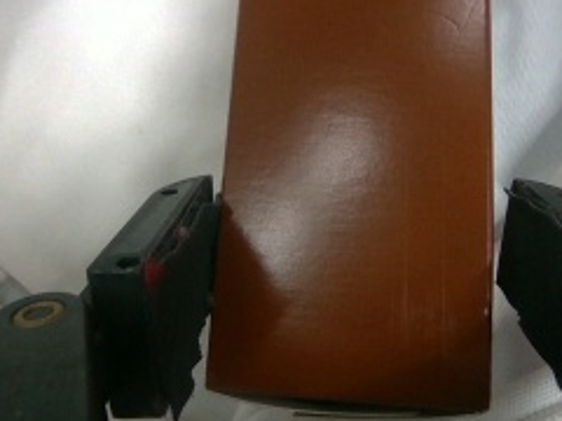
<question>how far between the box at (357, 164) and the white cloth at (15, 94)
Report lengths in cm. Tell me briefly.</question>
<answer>Going straight from the box at (357, 164) to the white cloth at (15, 94) covers 13.0 cm.</answer>
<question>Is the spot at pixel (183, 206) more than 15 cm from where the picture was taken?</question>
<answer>No</answer>
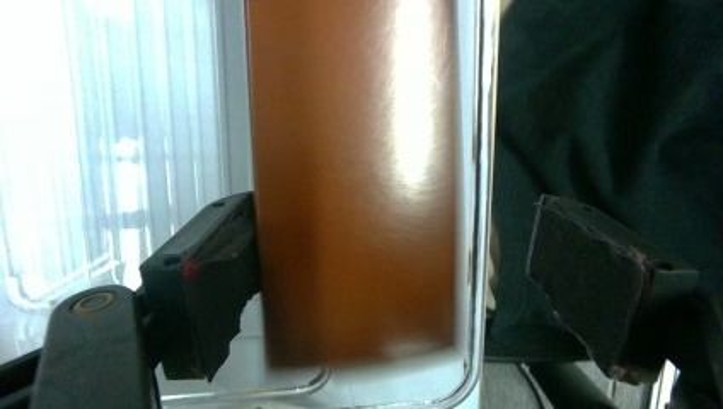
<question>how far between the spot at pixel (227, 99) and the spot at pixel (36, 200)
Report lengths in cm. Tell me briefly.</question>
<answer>Going straight from the spot at pixel (227, 99) to the spot at pixel (36, 200) covers 8.4 cm.</answer>
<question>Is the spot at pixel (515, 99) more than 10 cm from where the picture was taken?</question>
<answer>Yes</answer>
